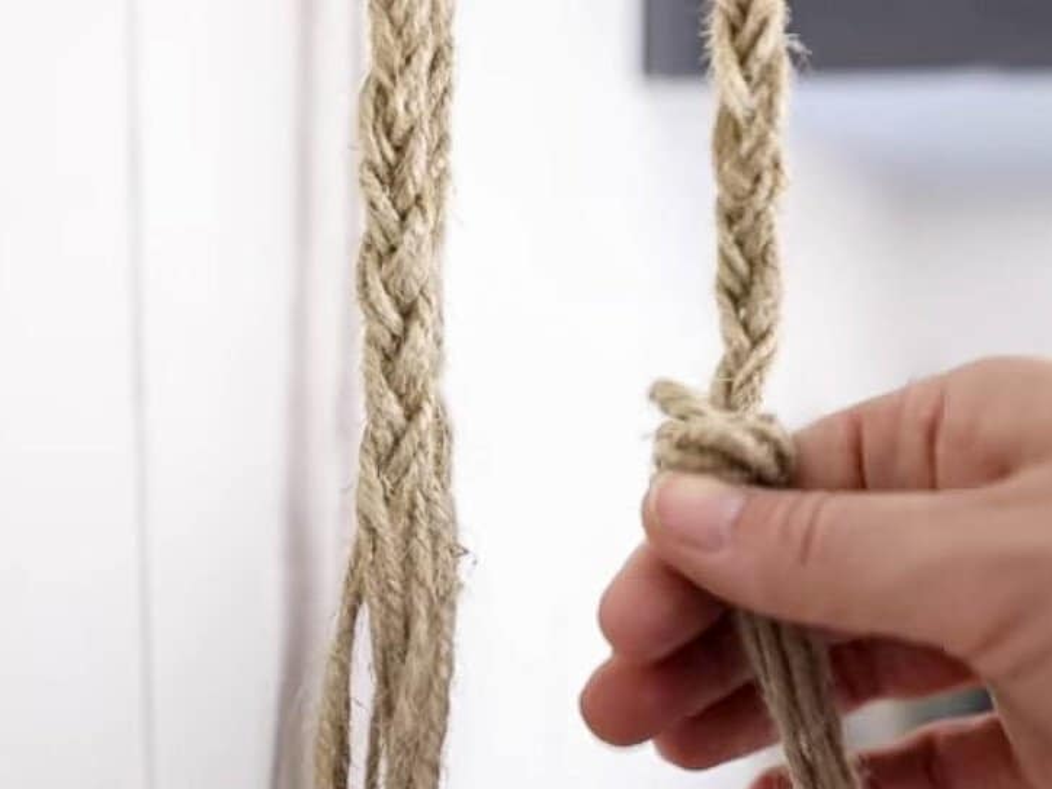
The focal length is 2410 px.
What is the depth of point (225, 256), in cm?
40.3
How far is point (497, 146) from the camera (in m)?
0.466
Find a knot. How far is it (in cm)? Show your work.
Location: (719, 440)
Endpoints: (648, 395), (792, 467)
Apparent span = √((792 - 648)² + (467 - 395)²) = 161 px
Physical span ≈ 2.6 cm
Depth = focal length · physical span / apparent span = 2410 · 2.6 / 161 = 38.9 cm
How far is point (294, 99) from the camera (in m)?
0.414
